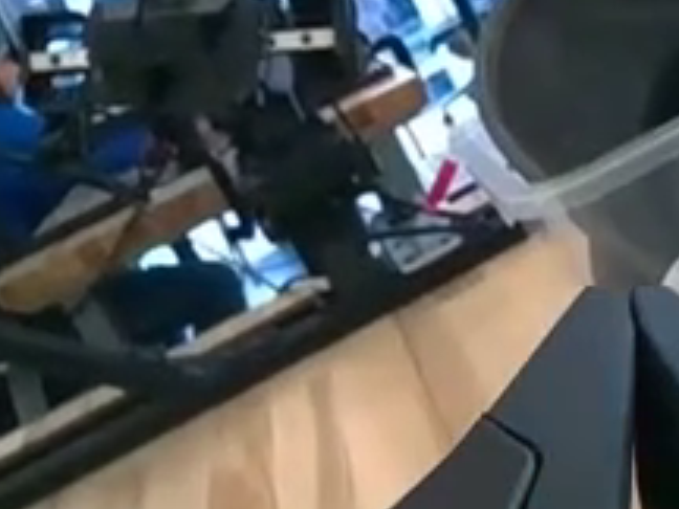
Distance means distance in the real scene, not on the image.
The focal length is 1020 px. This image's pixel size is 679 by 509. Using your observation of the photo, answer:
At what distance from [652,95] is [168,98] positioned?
294mm

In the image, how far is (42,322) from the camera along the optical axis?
5.758 ft

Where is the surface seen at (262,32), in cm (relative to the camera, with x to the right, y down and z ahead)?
(-4.0, -12.2, 56.9)

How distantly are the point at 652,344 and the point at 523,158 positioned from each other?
27.4 centimetres

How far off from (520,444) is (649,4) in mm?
338

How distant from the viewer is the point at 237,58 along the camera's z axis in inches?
22.01

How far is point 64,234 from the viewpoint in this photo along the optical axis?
1803 mm

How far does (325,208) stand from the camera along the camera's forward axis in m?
0.747

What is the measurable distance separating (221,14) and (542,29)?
0.730 ft

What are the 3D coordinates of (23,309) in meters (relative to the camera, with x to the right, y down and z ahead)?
(-0.479, 0.081, 1.741)

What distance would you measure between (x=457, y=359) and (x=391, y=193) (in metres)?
0.183

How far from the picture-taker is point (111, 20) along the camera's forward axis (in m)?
0.544

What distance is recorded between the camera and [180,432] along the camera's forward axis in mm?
750

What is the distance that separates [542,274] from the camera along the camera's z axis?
0.676 meters

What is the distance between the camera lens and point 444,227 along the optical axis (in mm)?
765

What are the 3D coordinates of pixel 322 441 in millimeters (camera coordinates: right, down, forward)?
(-6, 108, 622)

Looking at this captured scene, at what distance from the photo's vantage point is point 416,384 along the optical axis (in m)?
0.626
